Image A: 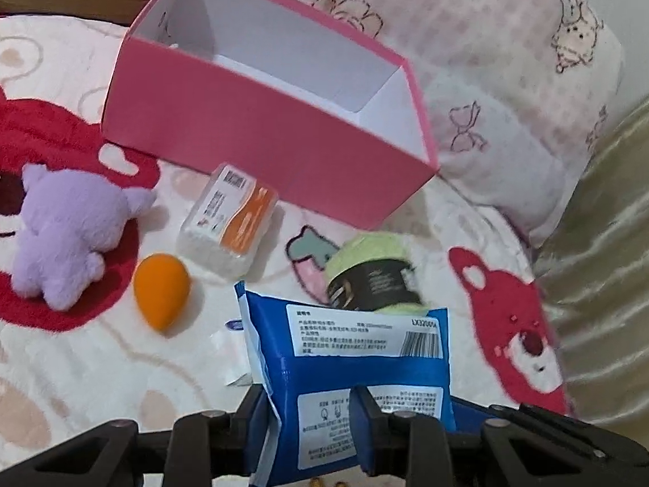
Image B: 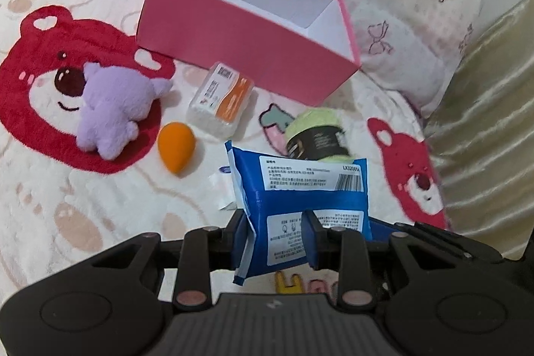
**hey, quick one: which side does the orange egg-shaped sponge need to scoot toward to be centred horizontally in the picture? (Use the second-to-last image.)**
Right

